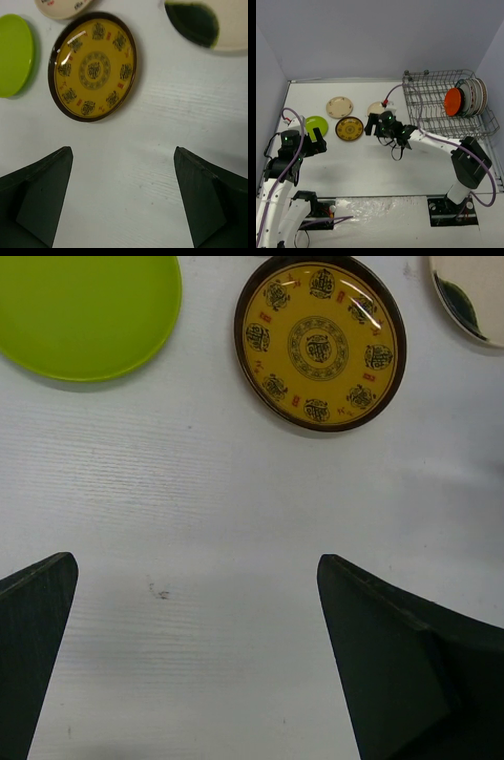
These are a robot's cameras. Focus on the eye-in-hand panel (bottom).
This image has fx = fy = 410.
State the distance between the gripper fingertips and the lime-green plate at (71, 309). 9.7 in
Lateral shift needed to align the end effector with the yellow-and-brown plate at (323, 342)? 3.8 in right
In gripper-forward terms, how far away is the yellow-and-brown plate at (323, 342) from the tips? 9.7 in
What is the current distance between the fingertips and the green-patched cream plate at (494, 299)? 16.4 in
